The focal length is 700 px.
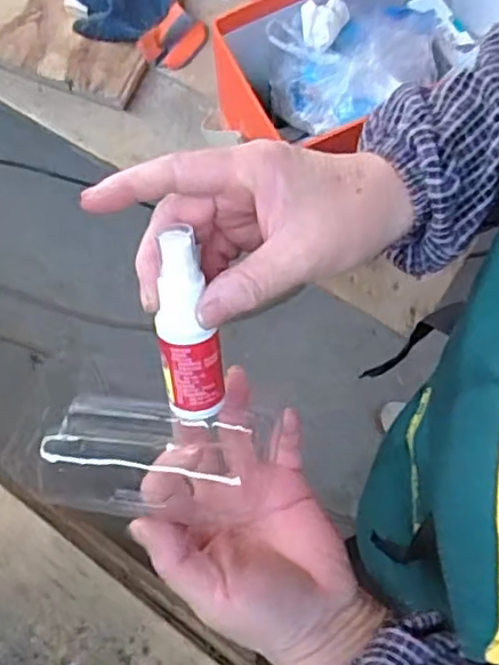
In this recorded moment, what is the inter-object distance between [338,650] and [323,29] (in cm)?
51.0

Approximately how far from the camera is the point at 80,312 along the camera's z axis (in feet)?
4.33

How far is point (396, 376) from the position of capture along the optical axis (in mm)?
1305

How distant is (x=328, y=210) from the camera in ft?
1.05

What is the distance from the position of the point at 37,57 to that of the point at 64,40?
0.124ft

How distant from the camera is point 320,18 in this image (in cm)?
62.3

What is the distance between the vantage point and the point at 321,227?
0.32m

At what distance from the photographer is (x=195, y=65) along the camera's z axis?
0.81 metres

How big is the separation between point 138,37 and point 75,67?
82 mm

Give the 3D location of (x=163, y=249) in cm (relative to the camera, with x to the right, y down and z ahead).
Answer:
(-3.8, -3.7, 31.2)

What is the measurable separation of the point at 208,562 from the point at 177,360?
10.3 centimetres

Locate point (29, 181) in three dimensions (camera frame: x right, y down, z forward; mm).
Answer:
(-466, -322, 1477)

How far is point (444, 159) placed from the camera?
33.5 cm

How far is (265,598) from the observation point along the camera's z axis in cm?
34.3

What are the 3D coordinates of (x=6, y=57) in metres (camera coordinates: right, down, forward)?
(-0.279, -0.316, 0.797)

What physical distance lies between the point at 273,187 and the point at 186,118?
1.770 ft

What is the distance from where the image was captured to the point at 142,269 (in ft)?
1.08
